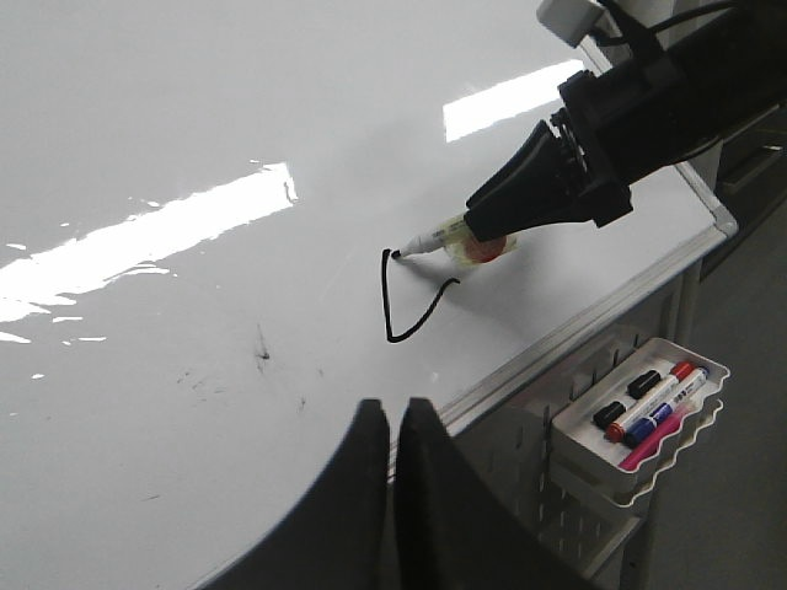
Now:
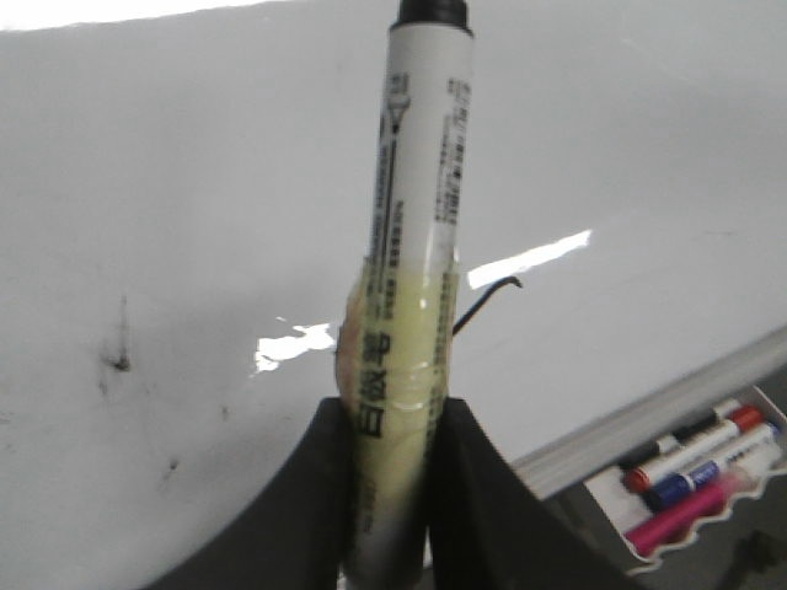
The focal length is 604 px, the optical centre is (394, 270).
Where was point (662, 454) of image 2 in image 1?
[627, 409]
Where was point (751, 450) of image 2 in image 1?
[691, 388]
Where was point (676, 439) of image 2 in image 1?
[634, 397]
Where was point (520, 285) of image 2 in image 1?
[459, 282]
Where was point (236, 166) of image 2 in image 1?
[290, 254]
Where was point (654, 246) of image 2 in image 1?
[532, 247]
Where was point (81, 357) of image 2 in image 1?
[246, 355]
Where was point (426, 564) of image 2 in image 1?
moved
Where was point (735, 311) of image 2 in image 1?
[600, 273]
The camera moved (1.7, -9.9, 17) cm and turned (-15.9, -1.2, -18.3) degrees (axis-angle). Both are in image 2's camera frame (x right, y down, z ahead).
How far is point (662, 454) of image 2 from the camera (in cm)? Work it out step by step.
In image 1: (627, 409)
Lens distortion: small
Without the rotation = (627, 409) rotated by (15.9, 1.2, 18.3) degrees = (604, 308)
Shift in y = 308 − 454 = -146 px
Pixels from centre = 308 − 270 = 38 px
Depth = (focal length × move down − pixels from centre × move ahead) / shift = (604 × (-9.9) − 38 × 17) / (-146) = (-5979.6 − 646) / (-146) = -6625.6 / (-146) = 45.4 cm
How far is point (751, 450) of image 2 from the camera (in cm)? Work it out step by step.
In image 1: (691, 388)
Lens distortion: small
Without the rotation = (691, 388) rotated by (15.9, 1.2, 18.3) degrees = (671, 309)
Shift in y = 309 − 450 = -141 px
Pixels from centre = 309 − 270 = 39 px
Depth = (focal length × move down − pixels from centre × move ahead) / shift = (604 × (-9.9) − 39 × 17) / (-141) = (-5979.6 − 663) / (-141) = -6642.6 / (-141) = 47.1 cm
